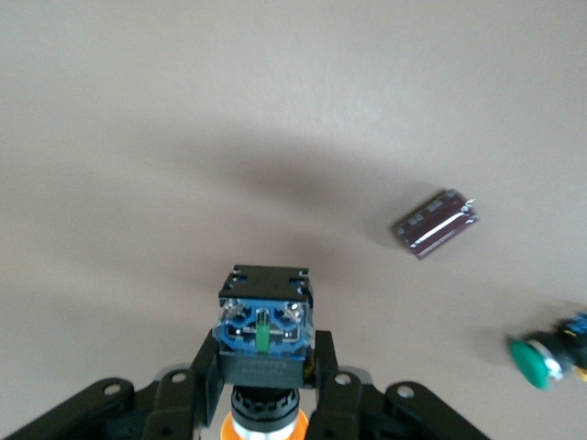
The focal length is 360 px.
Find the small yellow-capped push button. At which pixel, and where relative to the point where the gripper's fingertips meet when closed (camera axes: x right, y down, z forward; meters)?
[263, 344], offset (-0.001, -0.014, -0.032)

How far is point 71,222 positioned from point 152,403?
239mm

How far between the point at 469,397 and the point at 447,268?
0.13 m

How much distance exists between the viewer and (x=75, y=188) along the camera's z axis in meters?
0.29

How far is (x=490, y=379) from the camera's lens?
307 millimetres

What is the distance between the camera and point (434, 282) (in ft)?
0.95

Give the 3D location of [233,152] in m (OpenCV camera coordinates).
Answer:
(-0.048, -0.053, 0.273)

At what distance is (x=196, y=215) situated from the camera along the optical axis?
0.29 m

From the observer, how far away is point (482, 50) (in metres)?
0.25

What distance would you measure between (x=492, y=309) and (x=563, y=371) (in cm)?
6.5

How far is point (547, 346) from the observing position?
0.907 ft

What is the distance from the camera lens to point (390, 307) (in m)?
0.30

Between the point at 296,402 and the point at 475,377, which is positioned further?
the point at 475,377

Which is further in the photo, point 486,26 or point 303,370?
point 486,26

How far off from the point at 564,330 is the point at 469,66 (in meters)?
0.22

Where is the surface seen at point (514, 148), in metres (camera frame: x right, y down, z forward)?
(0.162, -0.055, 0.261)

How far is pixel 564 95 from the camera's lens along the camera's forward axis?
0.824 ft

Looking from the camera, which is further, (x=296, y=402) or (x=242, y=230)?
(x=242, y=230)
